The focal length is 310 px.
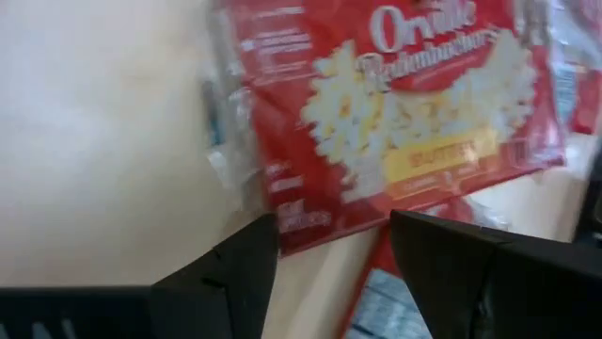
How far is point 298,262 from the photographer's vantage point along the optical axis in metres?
0.12

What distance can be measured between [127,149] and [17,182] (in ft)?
0.09

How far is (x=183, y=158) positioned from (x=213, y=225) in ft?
0.08

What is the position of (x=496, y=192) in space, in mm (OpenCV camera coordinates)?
(111, 12, 175)

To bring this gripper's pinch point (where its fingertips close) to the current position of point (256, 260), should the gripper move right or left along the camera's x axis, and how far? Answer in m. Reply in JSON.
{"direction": "left", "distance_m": 0.022}

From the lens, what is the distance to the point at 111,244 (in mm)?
89

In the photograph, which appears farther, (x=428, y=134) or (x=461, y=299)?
(x=428, y=134)

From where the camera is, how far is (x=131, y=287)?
0.04 m

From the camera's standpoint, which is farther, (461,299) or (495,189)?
(495,189)

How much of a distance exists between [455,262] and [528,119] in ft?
0.41

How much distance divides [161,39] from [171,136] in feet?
0.10

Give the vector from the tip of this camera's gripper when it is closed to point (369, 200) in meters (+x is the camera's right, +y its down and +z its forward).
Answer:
(0.015, -0.008, 0.009)

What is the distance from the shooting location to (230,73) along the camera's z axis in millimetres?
101

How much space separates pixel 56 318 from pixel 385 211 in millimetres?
105

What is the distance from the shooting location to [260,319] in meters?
0.08

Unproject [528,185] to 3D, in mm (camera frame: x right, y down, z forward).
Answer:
(143, 8, 192)

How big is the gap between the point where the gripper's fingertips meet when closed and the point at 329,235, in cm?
0.5

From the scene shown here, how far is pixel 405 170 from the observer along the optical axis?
0.12 metres

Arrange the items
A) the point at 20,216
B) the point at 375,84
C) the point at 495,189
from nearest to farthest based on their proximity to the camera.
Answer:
the point at 20,216
the point at 375,84
the point at 495,189

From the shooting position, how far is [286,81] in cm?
10.3

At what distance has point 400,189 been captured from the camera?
0.12 m

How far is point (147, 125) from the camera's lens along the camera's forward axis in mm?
93

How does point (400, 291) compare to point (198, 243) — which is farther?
point (400, 291)

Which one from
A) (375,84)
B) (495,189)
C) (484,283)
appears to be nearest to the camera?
(484,283)

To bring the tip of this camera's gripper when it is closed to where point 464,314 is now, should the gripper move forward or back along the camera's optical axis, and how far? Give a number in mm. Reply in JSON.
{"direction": "back", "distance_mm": 47}

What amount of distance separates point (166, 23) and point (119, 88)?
2.6 cm

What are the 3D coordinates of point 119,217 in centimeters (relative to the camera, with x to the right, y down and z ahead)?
(-5.5, 1.3, 9.0)
